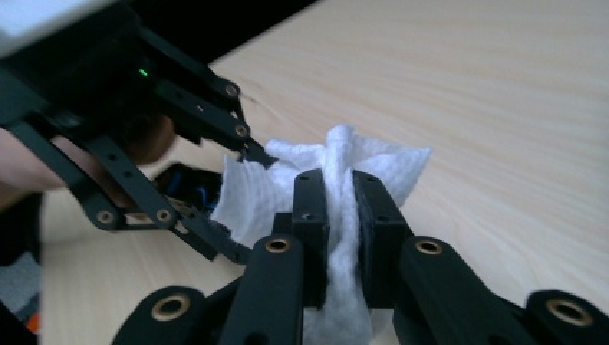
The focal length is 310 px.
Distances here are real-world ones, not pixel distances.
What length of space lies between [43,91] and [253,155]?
3.36 inches

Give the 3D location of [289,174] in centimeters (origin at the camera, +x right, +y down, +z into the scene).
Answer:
(-0.6, 0.1, 12.5)

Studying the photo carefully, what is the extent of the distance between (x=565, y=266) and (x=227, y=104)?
0.189m

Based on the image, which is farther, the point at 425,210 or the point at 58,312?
the point at 58,312

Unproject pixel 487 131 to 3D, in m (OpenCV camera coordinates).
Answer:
(0.137, -0.030, 0.232)

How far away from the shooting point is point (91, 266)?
25.9cm

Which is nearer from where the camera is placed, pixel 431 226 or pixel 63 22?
pixel 63 22

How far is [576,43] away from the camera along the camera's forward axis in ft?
0.898

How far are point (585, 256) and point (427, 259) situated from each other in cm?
14.7

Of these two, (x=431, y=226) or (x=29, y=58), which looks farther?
(x=431, y=226)

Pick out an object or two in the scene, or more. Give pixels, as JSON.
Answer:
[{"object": "white wipe", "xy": [374, 168]}]

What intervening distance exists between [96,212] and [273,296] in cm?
11.1

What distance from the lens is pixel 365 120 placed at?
0.287 meters

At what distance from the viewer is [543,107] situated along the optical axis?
23.2cm

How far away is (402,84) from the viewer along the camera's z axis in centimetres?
31.1

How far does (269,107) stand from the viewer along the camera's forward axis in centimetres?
36.1

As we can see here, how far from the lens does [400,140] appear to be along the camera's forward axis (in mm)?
254

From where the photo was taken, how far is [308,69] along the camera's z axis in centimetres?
40.0
